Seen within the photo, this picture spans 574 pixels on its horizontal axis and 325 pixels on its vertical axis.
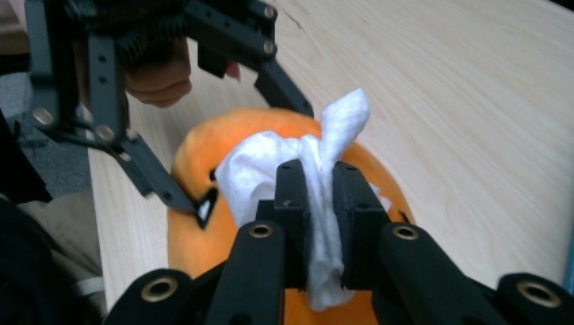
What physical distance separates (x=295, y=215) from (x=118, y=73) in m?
0.112

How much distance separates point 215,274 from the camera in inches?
2.56

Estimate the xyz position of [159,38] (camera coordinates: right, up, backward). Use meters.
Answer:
(-0.068, 0.066, -0.156)

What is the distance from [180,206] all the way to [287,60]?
26.2 cm

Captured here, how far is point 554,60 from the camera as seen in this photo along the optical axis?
32.7cm

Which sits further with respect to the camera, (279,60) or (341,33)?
(341,33)

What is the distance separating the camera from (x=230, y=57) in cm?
16.4

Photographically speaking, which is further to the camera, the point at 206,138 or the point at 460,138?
the point at 460,138

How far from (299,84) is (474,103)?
0.573 feet

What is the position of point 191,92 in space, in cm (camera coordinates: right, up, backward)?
(-9.8, 7.2, -30.4)

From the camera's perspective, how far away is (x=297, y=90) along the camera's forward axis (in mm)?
158

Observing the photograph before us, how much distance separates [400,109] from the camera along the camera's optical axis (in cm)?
28.6

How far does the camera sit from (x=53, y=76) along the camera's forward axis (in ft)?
0.385

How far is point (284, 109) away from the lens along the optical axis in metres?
0.161

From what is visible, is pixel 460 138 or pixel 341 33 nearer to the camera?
pixel 460 138

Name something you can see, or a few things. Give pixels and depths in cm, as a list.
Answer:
- white wipe [318,183]: 9.4 cm

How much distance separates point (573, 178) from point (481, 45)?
0.187 m

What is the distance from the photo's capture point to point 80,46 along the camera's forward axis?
0.136 m
